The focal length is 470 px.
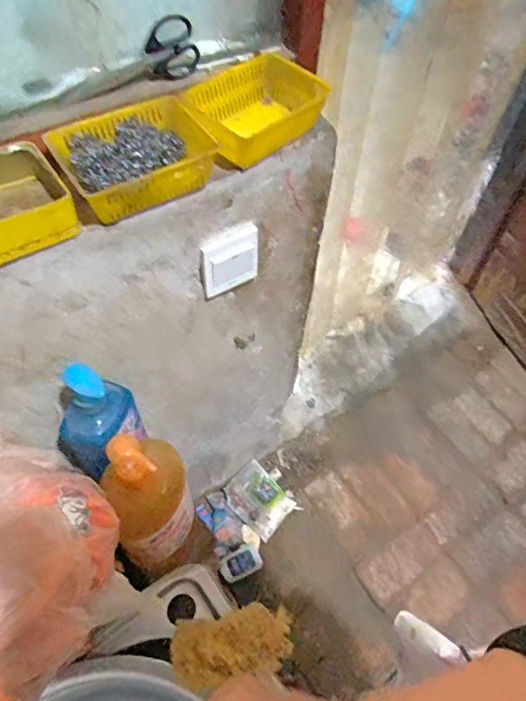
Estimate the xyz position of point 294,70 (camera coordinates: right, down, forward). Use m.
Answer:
(0.040, -0.351, 0.592)

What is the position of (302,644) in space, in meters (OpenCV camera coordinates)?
(0.091, 0.672, 1.082)

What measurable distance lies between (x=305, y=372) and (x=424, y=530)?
560 millimetres

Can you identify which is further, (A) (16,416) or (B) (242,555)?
(B) (242,555)

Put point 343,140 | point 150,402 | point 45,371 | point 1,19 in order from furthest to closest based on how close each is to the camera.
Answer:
point 343,140 > point 150,402 > point 45,371 > point 1,19

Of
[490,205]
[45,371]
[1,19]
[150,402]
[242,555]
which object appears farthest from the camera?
[490,205]

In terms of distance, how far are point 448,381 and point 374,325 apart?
30.2cm

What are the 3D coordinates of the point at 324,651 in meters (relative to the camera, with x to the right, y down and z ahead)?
(0.140, 0.685, 1.077)

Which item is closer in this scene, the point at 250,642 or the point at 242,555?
the point at 250,642

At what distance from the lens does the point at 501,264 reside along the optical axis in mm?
1534

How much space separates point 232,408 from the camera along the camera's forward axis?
99.8 centimetres

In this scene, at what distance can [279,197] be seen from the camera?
0.64 metres

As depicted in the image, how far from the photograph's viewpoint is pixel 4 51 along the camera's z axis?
0.47 metres

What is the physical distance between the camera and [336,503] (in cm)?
128.9

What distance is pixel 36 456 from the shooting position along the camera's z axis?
0.51 metres

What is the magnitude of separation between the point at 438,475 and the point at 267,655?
100.2cm

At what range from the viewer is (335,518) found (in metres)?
1.26

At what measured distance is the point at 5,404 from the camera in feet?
1.97

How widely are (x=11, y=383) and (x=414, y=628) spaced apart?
24.28 inches

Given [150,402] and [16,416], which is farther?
[150,402]

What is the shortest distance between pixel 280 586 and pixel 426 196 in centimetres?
129.0

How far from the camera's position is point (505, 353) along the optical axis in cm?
159.8

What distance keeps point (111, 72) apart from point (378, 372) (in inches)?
48.72
